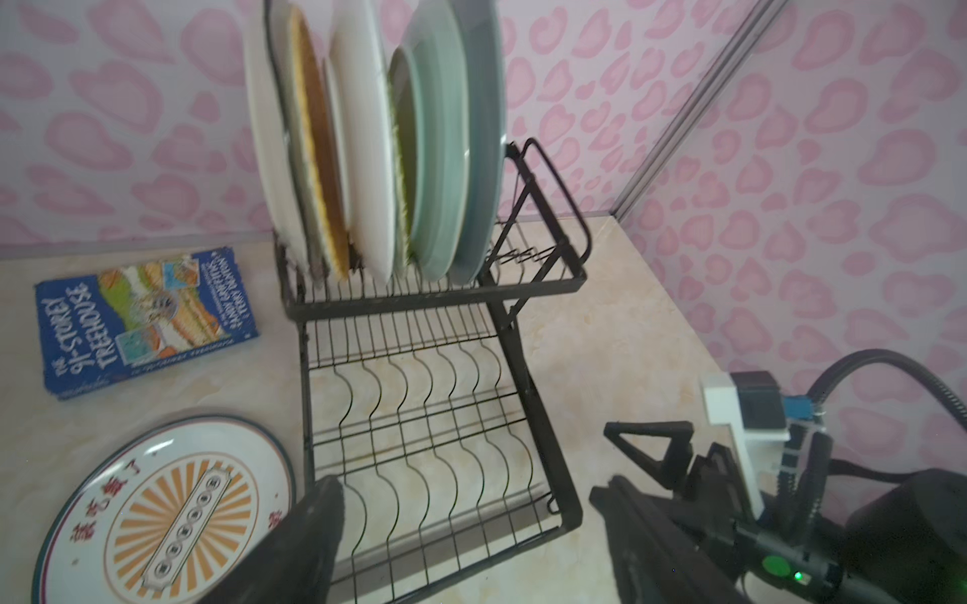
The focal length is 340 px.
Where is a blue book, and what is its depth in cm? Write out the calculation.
Location: (129, 319)
Edge pixels: (124, 266), (154, 370)
Apparent span = √((154 − 124)² + (370 − 266)²) = 108 px
Actual span ≈ 13.6 cm
Depth = focal length × actual span ÷ apparent span = 340 × 13.6 ÷ 108 = 42.8 cm
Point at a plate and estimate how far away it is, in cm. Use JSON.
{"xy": [186, 498], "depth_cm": 35.5}
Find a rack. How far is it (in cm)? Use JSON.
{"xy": [428, 424], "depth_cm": 45.7}
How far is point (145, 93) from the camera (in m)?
0.39
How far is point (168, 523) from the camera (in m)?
0.34
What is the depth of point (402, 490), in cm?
40.9
